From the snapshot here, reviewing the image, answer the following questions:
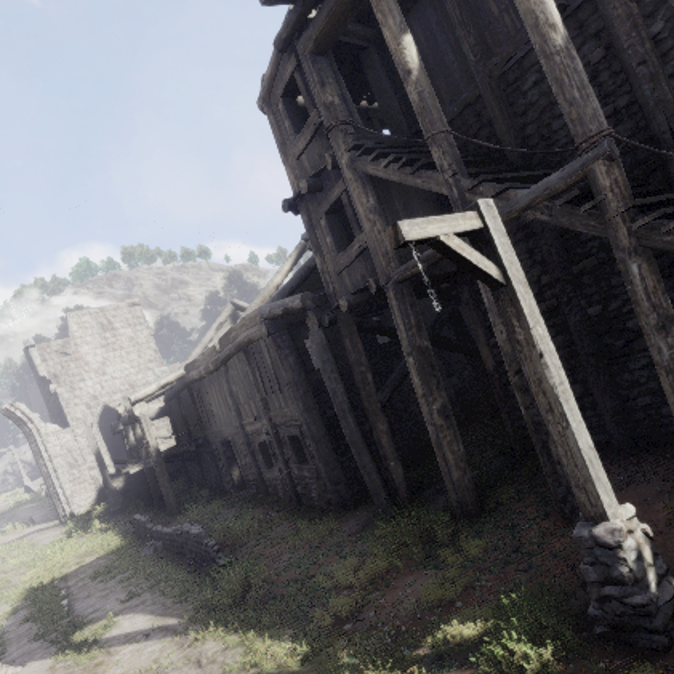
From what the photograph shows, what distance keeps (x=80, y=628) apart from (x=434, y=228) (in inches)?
479

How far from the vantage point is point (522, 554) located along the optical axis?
24.0 feet

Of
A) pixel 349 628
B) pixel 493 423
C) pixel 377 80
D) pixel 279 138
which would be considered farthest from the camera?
pixel 493 423

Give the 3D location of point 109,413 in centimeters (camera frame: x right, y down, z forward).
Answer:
(-1514, 536, 3690)

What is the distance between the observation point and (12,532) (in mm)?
29764

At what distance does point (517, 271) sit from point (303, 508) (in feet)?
37.8

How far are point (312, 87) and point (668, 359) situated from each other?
8.48m

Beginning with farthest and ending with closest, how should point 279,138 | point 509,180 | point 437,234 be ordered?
point 279,138
point 509,180
point 437,234

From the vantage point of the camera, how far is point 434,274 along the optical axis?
10.7m

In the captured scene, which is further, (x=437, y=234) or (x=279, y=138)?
(x=279, y=138)

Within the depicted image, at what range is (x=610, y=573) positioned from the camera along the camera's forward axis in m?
4.78

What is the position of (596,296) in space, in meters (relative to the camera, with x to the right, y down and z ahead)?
(4.82, -0.73, 8.98)

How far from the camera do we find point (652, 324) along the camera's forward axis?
6179 millimetres

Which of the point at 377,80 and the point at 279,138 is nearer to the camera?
the point at 377,80

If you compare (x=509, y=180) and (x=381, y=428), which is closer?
(x=509, y=180)

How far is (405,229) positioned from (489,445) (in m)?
9.63

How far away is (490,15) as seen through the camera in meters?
9.59

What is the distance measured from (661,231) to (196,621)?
10025mm

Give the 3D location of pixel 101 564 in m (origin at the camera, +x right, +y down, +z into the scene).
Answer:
(-7.37, 7.31, 17.08)

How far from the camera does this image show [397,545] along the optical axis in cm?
889

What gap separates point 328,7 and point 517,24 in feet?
11.3

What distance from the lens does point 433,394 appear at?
996 cm

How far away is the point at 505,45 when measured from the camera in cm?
943
